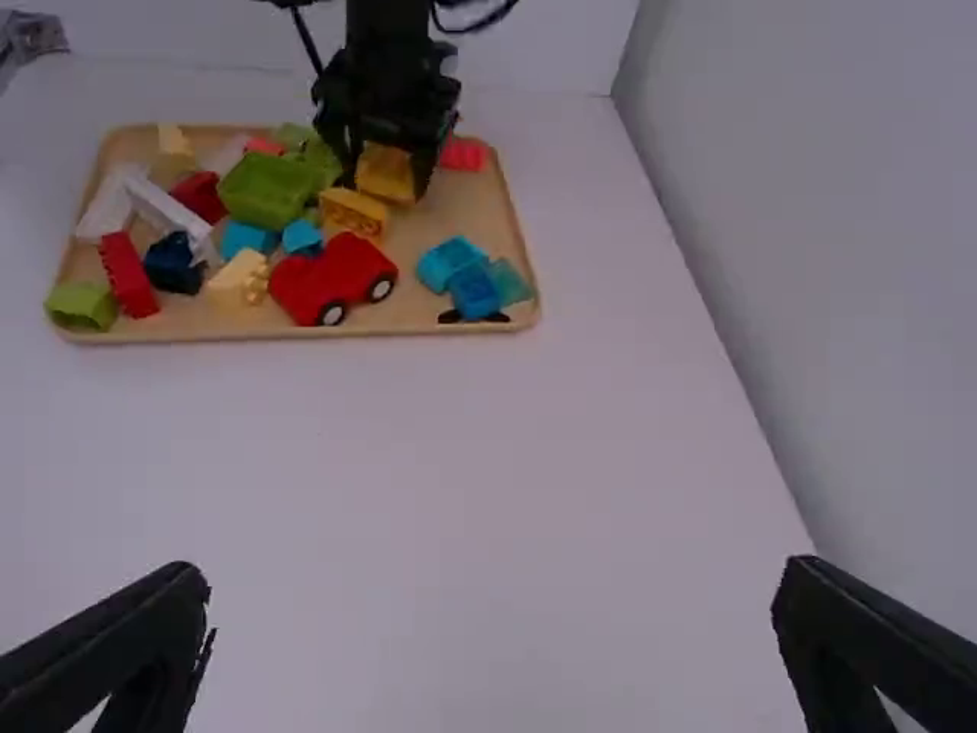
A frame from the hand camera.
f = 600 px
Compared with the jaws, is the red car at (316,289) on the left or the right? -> left
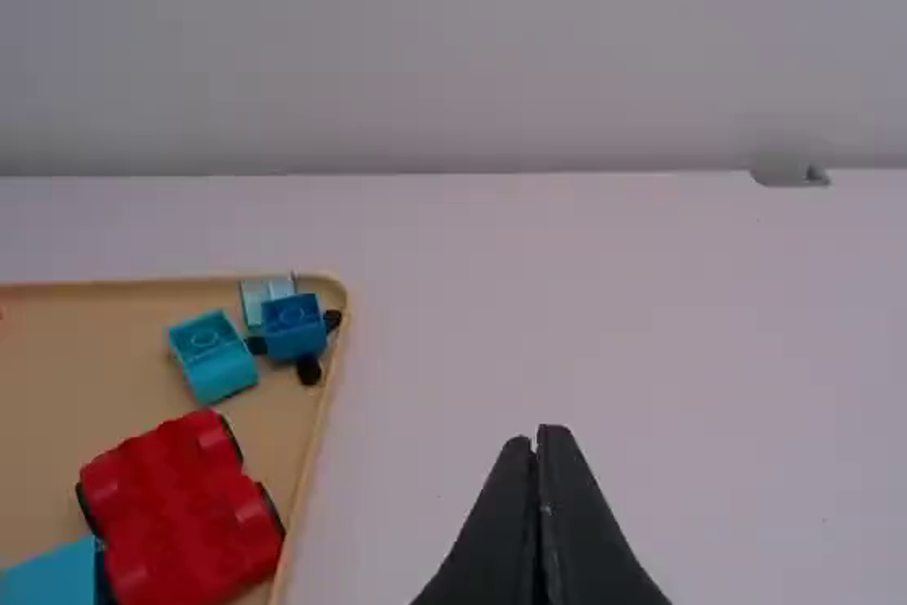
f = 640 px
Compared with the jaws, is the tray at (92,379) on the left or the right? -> left
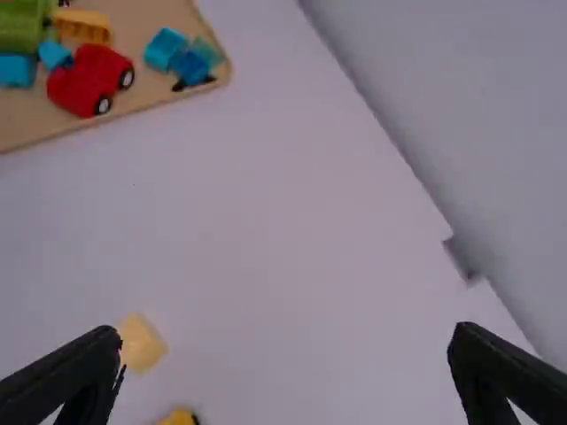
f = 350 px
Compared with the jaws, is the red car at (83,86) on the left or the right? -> left
